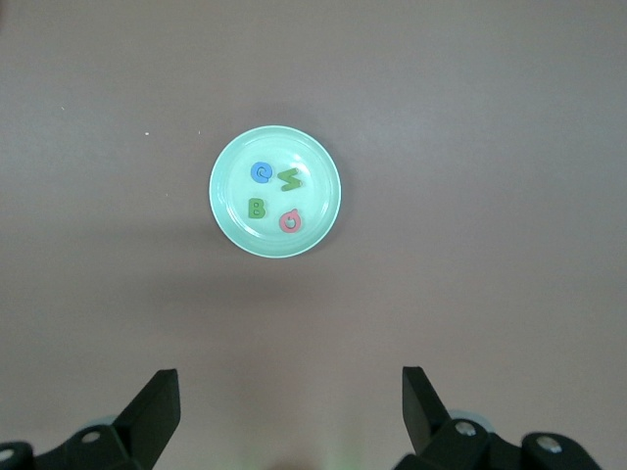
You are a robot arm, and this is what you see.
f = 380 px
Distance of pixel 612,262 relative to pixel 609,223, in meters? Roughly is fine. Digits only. 0.06
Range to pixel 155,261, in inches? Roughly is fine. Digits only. 24
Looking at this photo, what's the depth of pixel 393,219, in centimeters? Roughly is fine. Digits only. 60
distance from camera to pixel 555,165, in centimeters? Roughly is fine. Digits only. 58
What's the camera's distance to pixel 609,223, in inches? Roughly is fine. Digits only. 23
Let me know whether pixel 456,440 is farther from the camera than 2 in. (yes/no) yes
